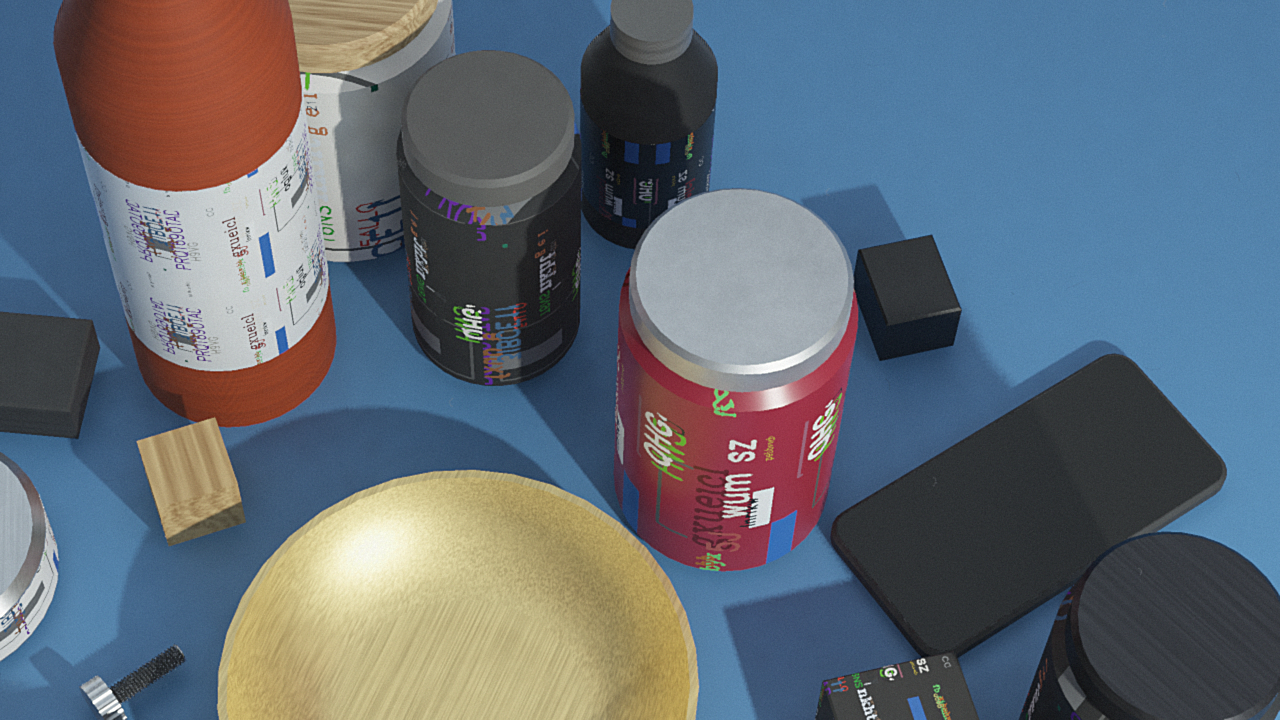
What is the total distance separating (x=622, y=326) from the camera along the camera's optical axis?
84.3cm

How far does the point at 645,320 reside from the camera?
2.698 ft

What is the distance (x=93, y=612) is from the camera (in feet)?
2.997

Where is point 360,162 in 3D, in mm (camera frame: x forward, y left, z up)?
(937, 102, 72)

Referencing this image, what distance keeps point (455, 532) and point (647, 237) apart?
0.475ft

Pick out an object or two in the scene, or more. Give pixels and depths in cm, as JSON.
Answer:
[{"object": "phone", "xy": [1026, 506], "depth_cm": 93.6}, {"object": "bolt", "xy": [129, 685], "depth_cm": 88.5}]

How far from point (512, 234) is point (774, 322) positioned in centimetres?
10.9

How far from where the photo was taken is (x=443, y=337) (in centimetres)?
94.2

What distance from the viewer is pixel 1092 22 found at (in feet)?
3.509

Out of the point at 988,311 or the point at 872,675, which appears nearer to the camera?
the point at 872,675

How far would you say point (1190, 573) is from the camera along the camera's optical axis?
795mm

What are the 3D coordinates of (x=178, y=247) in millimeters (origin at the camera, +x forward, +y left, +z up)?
(855, 154, 38)

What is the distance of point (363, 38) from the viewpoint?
88.8 centimetres

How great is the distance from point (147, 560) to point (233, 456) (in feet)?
0.169

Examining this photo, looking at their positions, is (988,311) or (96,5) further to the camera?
(988,311)

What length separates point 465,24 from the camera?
3.481 ft

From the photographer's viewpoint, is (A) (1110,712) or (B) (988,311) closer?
(A) (1110,712)

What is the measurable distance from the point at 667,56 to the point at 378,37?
4.14 inches
